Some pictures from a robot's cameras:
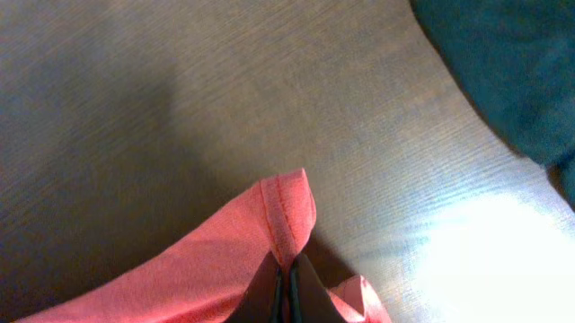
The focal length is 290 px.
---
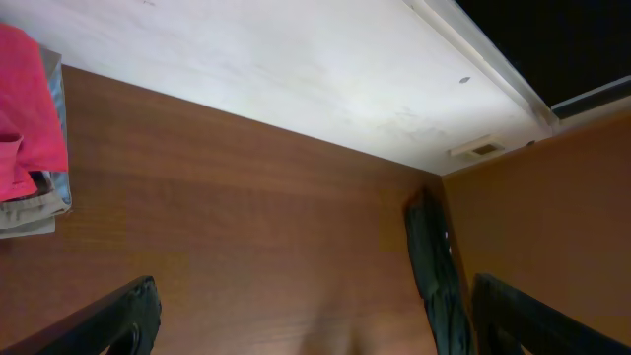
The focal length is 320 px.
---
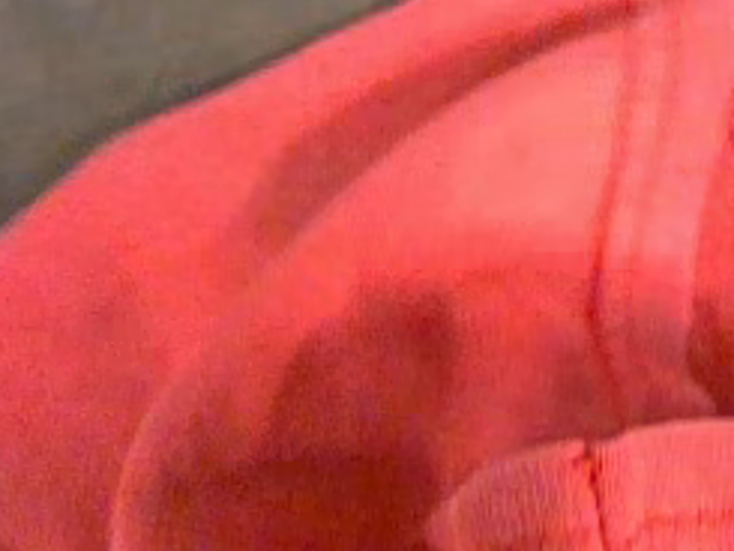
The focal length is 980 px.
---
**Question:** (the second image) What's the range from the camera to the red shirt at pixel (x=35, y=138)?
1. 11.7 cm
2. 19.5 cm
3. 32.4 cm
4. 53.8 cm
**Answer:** 3. 32.4 cm

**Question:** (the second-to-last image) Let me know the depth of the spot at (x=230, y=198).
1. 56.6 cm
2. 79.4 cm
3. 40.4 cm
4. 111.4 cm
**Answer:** 1. 56.6 cm

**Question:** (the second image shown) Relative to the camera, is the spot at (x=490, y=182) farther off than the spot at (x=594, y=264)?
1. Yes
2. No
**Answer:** 1. Yes

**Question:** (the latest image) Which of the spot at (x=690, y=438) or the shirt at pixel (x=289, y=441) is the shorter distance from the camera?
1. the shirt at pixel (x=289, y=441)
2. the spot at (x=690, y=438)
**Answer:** 2. the spot at (x=690, y=438)

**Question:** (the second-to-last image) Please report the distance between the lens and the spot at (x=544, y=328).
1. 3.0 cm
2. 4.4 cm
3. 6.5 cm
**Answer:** 3. 6.5 cm

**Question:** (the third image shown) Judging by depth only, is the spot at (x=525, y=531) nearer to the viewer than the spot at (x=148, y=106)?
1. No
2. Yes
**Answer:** 2. Yes

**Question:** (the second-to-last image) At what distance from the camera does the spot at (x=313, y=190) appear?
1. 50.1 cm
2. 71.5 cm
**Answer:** 2. 71.5 cm

